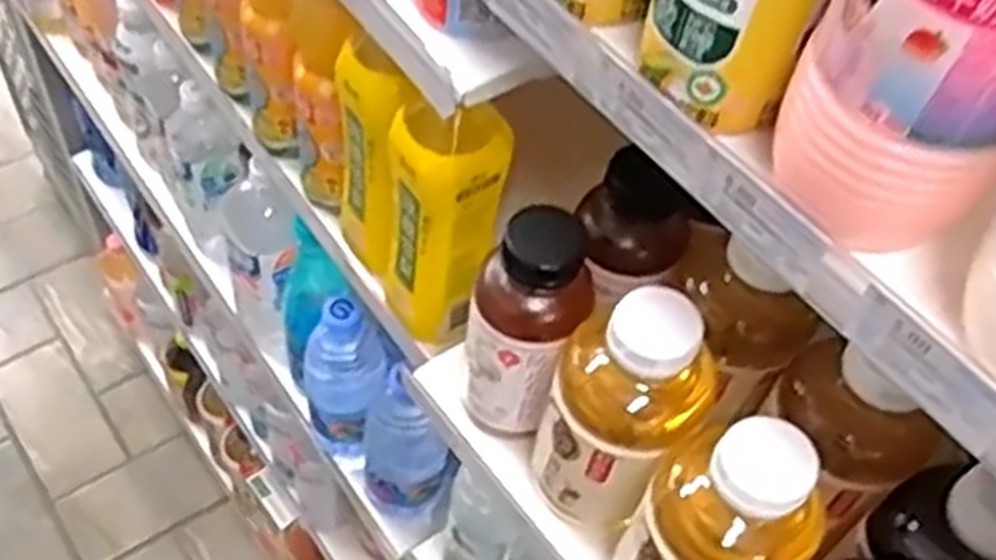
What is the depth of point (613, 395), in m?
0.471
